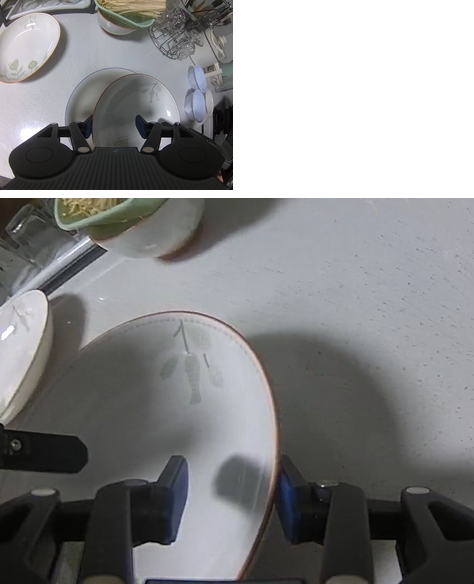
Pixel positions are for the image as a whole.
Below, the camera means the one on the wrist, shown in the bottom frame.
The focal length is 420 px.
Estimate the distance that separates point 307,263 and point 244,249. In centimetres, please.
The distance separating point 307,263 and point 244,249 is roughly 6.4 centimetres.
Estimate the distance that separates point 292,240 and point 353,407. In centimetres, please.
The distance separating point 292,240 and point 353,407 is roughly 14.6 centimetres.
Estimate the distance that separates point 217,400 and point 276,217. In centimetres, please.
The distance separating point 217,400 and point 276,217 is roughly 20.2 centimetres.
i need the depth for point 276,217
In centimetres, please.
Relative to the camera, point 276,217 sits at a depth of 32.1 centimetres.
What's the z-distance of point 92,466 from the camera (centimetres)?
The image puts point 92,466 at a depth of 20.8 centimetres.
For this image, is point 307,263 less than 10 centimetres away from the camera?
Nope.
